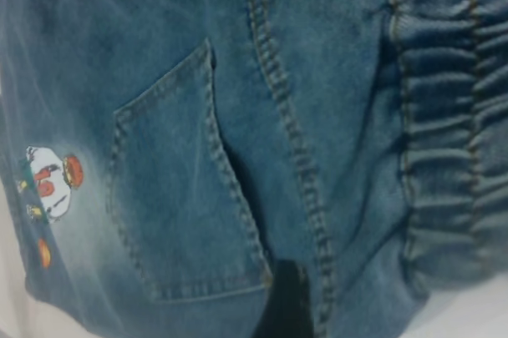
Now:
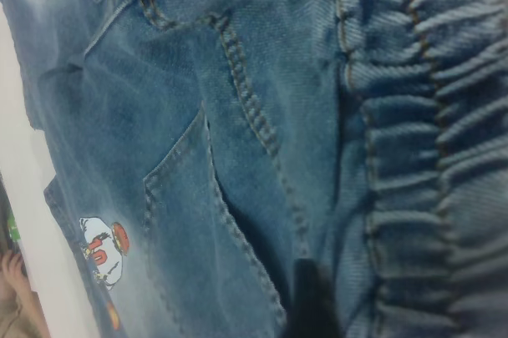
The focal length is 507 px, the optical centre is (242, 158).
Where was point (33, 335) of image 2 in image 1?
out of view
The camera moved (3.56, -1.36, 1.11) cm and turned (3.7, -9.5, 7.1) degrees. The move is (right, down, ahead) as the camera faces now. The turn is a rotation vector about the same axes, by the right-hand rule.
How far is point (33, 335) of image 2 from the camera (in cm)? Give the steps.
Match in image 1: out of view, so can't triangulate
Depth by eye ≈ 173.0 cm
